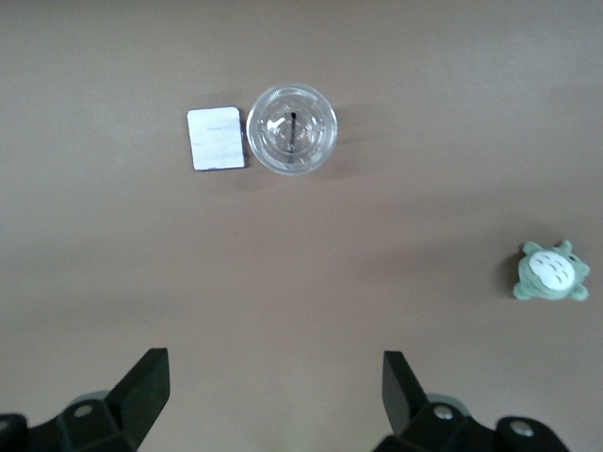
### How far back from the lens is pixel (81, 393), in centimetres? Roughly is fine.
63 centimeters

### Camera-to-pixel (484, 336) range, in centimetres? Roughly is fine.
62 centimeters

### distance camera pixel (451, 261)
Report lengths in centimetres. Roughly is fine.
59 centimeters

